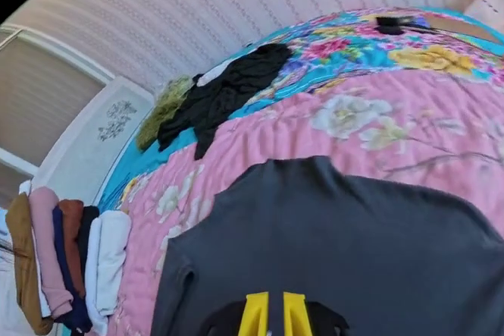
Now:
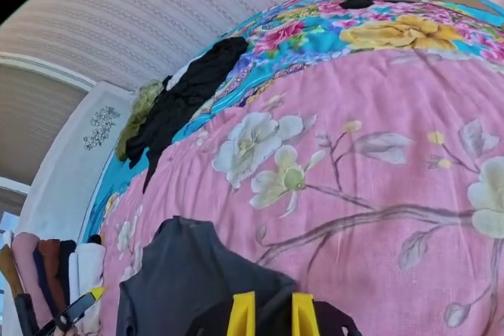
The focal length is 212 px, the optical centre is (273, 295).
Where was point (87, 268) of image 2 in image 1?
[111, 236]
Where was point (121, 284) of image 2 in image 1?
[169, 241]
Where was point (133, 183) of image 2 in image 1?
[173, 157]
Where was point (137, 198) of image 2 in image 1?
[186, 165]
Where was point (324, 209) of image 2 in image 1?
[427, 155]
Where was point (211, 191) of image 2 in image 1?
[311, 143]
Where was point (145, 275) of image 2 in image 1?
[215, 221]
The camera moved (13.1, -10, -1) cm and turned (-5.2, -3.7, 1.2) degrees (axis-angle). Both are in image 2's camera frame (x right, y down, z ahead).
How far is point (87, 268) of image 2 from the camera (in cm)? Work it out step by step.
Match in image 1: (111, 236)
Lens distortion: too large to triangulate
Depth by eye ≈ 43.8 cm
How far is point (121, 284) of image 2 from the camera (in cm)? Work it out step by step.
Match in image 1: (169, 241)
Lens distortion: too large to triangulate
Depth by eye ≈ 34.9 cm
